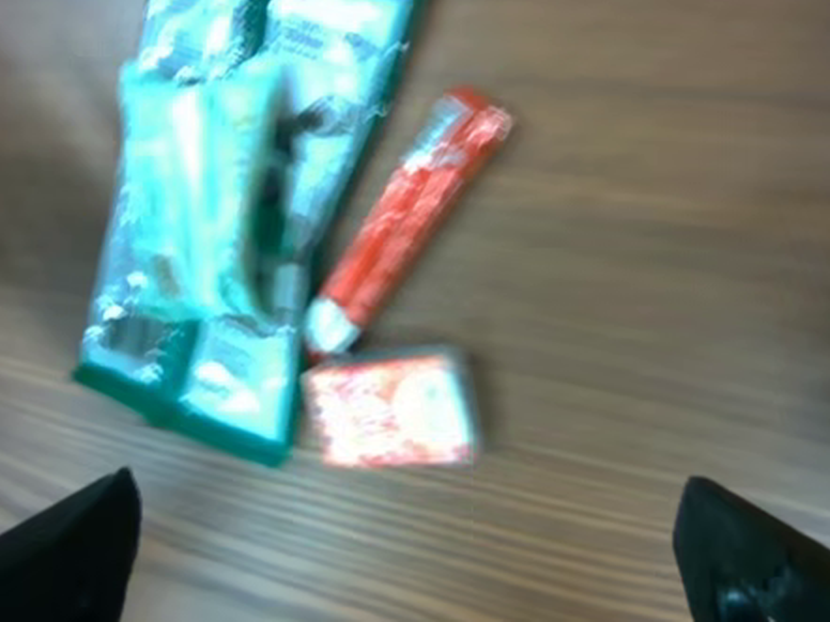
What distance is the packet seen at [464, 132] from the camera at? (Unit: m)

0.271 m

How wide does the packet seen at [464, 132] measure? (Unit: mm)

30 mm

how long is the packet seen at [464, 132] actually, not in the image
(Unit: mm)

149 mm

